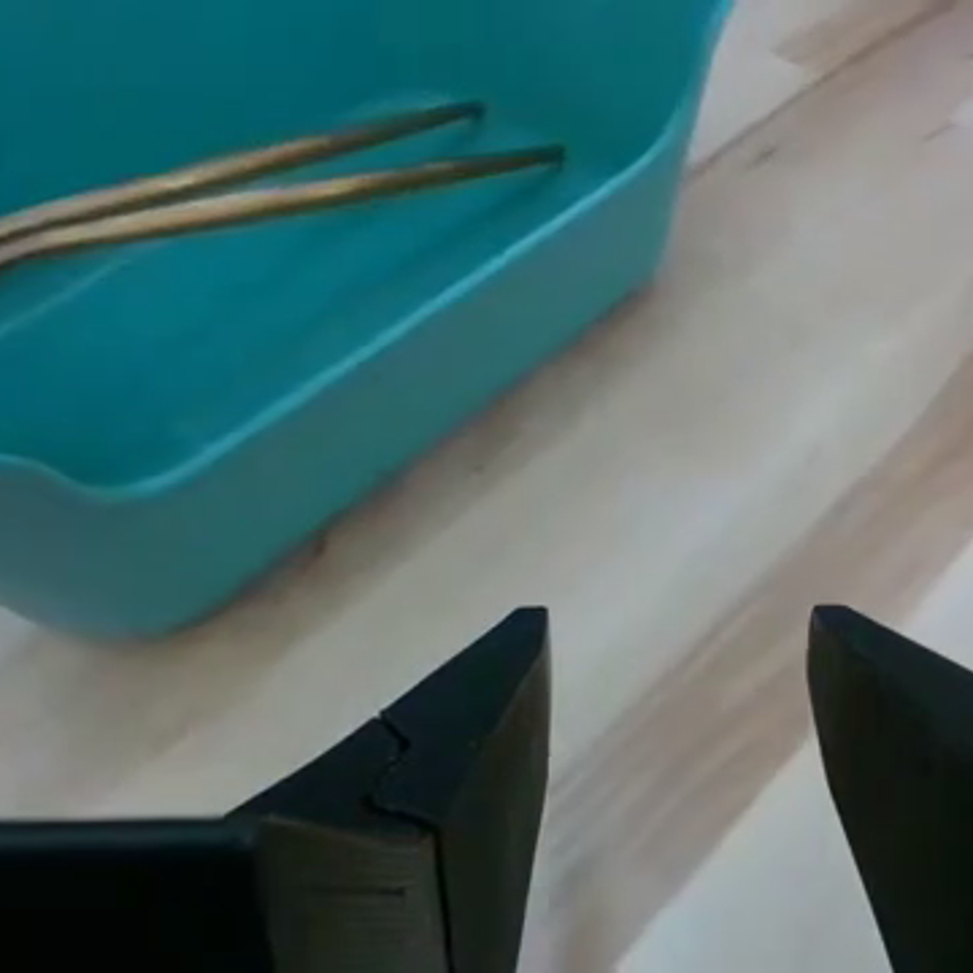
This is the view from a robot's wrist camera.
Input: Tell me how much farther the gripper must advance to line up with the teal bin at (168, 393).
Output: The teal bin at (168, 393): 116 mm.
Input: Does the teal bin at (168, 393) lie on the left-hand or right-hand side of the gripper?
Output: Should be left.
